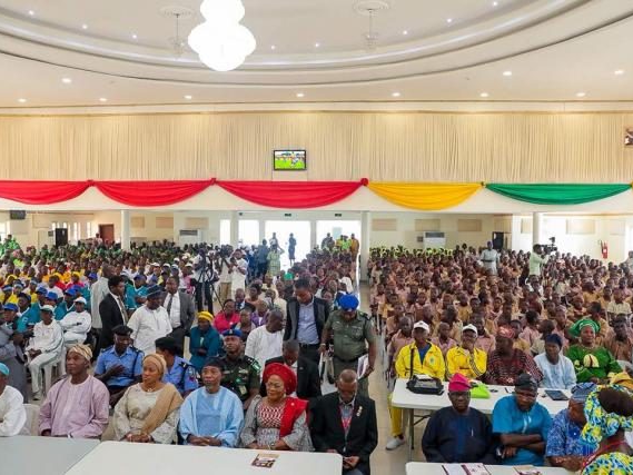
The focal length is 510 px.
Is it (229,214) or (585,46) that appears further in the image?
(229,214)

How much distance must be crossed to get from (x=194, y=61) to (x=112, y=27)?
5.84 feet

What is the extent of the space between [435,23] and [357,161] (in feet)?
15.1

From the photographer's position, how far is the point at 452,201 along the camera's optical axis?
13.0 metres

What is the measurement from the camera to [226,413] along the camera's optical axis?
3825 mm

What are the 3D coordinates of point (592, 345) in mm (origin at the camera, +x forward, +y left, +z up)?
(5546, -3016, -1180)

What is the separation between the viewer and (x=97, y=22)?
9.09m

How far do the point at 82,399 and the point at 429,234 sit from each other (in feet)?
63.7

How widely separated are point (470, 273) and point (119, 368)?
876cm

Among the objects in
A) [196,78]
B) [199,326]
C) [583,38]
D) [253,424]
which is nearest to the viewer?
[253,424]

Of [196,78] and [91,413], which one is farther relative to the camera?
[196,78]

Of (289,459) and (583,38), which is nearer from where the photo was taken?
(289,459)

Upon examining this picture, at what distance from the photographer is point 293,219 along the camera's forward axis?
75.7 feet

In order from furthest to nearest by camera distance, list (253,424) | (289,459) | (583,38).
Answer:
(583,38)
(253,424)
(289,459)

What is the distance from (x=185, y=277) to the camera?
391 inches

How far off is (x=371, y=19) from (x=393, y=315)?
512cm

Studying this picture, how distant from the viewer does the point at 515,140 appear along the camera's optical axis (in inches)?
511

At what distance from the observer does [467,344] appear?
5.47 m

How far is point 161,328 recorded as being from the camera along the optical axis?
19.7ft

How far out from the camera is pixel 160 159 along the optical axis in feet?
44.4

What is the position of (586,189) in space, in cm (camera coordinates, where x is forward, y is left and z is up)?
(1277, -681, 120)

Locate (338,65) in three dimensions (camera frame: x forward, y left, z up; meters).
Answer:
(10.77, -0.47, 3.66)

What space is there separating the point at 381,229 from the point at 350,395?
1884cm
